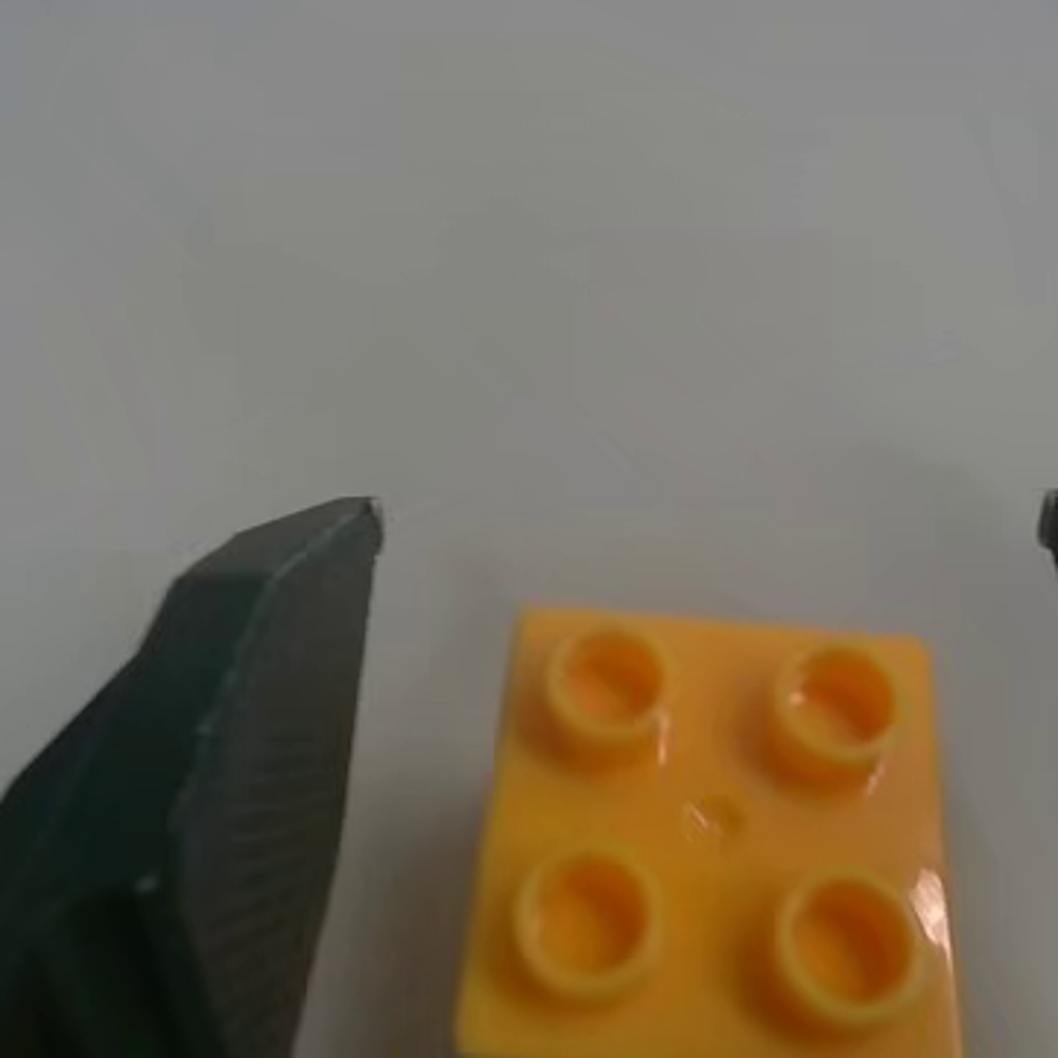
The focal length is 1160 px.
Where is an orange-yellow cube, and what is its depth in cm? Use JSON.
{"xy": [711, 860], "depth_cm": 8.2}
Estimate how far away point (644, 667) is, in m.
0.09
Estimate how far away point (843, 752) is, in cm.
8.5
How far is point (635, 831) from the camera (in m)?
0.08
